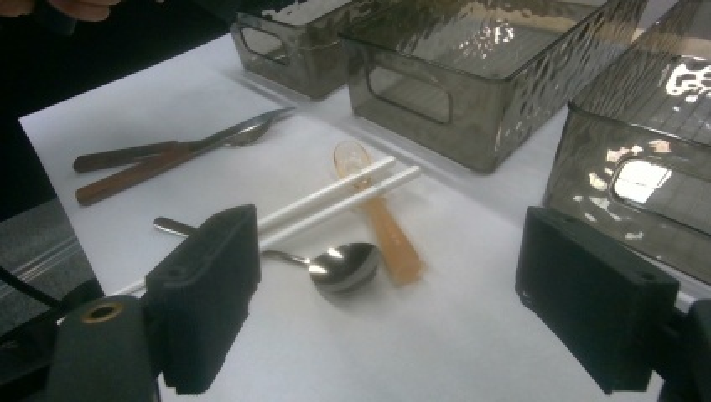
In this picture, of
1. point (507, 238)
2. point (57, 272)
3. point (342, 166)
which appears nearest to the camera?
point (507, 238)

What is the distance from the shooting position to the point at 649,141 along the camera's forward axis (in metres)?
0.168

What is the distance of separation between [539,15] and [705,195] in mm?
332

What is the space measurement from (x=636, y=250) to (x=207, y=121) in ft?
1.225

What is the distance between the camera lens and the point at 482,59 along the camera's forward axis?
1.271 ft

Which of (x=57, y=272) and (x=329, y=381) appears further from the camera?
(x=57, y=272)

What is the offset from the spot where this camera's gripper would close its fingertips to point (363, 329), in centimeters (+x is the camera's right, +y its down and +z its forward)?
(-0.4, 6.4, 8.7)

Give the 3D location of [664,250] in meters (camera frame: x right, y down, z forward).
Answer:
(0.166, 0.026, 0.194)

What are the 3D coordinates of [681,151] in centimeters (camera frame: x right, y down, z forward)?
(14.6, -2.2, 16.2)

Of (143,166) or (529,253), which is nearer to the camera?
(529,253)

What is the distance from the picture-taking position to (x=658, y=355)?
0.066 m

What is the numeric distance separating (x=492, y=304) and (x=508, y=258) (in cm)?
3.3

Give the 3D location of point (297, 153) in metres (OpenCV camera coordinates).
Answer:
(-0.050, -0.042, 0.319)

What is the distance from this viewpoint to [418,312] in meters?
0.202

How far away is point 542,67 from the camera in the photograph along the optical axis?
0.241 m

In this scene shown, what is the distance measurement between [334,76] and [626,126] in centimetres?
26.6

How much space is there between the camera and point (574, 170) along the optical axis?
8.15 inches

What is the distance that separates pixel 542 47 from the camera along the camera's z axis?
0.391m

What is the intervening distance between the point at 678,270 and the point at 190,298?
0.796 ft

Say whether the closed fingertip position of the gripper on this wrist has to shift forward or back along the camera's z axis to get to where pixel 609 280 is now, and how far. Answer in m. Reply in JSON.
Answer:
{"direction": "back", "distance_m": 0.043}

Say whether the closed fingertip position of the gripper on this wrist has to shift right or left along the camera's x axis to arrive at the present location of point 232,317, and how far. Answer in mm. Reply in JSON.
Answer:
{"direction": "left", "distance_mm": 36}

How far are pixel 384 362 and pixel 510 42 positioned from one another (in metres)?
0.378

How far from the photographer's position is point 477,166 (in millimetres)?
268

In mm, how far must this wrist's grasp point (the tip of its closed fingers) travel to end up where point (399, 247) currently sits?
108

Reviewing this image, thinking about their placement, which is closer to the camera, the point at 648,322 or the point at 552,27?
the point at 648,322

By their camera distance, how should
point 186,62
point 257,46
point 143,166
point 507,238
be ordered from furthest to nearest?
point 186,62, point 257,46, point 143,166, point 507,238

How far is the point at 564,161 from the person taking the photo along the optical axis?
0.209 meters
